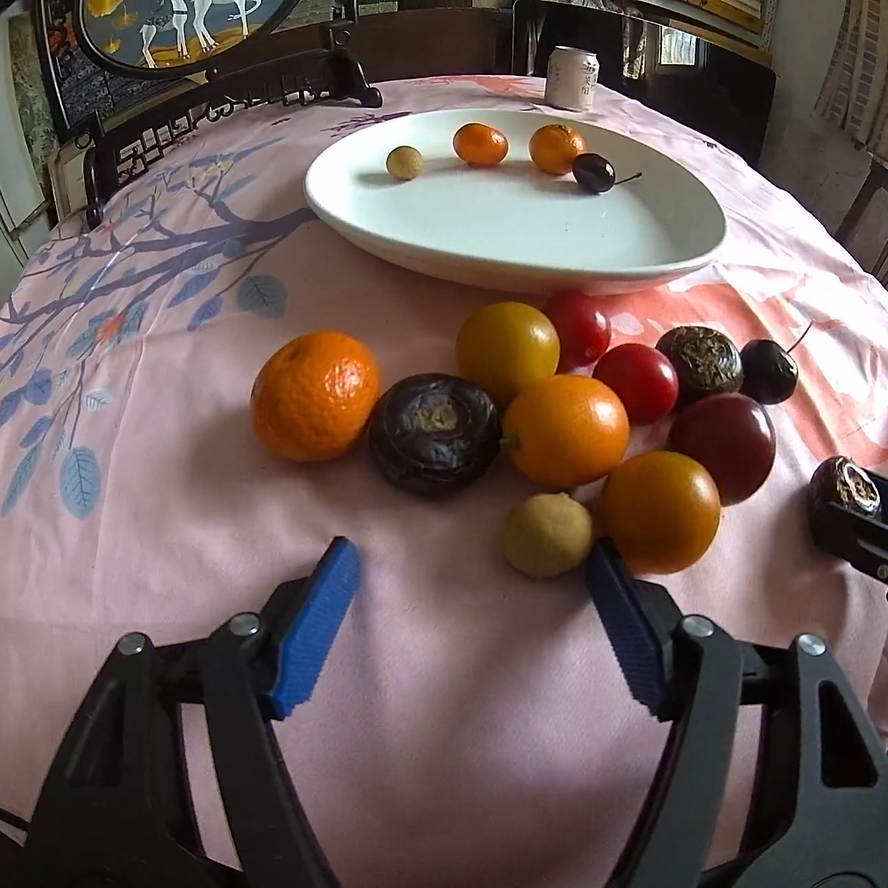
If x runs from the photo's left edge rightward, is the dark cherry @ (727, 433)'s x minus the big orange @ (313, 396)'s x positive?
yes
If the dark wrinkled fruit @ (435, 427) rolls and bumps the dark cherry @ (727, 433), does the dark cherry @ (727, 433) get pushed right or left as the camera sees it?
right
